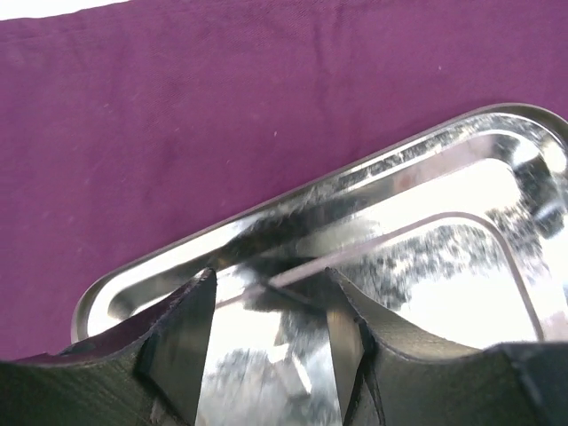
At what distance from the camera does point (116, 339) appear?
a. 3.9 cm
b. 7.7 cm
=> b. 7.7 cm
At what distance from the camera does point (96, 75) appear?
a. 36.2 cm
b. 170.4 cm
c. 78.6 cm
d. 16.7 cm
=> d. 16.7 cm
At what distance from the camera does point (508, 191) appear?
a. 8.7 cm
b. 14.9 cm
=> b. 14.9 cm
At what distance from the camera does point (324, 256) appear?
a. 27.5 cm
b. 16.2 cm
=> b. 16.2 cm
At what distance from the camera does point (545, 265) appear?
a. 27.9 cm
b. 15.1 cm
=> b. 15.1 cm
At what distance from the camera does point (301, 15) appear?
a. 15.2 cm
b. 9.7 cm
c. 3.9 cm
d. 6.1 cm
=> a. 15.2 cm
